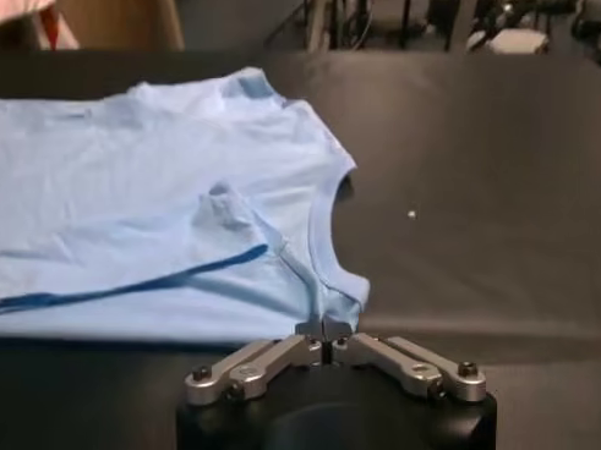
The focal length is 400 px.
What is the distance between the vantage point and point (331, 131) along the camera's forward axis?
414mm

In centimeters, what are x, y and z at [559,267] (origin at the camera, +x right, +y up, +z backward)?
(17.4, -2.8, -26.6)

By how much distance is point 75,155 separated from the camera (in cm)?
38.1

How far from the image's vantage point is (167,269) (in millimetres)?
270

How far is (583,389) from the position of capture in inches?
7.96

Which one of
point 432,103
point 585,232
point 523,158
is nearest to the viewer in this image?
point 585,232

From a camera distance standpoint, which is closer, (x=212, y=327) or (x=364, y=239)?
(x=212, y=327)

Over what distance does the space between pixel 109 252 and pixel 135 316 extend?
5.5 cm

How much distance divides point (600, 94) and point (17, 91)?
714mm

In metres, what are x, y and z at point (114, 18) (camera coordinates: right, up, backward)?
(-0.831, 0.920, -1.802)

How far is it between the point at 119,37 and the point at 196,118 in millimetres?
1761

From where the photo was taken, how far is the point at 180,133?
0.403 metres

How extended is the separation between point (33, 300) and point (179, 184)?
135 mm

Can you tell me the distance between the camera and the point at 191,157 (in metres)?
0.371

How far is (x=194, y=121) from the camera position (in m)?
0.419

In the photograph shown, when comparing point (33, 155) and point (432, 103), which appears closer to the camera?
point (33, 155)

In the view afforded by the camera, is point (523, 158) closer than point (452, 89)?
Yes

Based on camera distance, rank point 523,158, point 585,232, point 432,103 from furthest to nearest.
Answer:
point 432,103 → point 523,158 → point 585,232

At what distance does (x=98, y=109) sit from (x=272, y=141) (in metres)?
0.208

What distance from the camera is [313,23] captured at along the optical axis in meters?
2.413

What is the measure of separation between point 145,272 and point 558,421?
251 mm

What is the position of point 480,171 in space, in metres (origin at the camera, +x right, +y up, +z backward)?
(0.159, 0.047, -0.355)

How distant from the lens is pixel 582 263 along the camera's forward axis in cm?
26.9
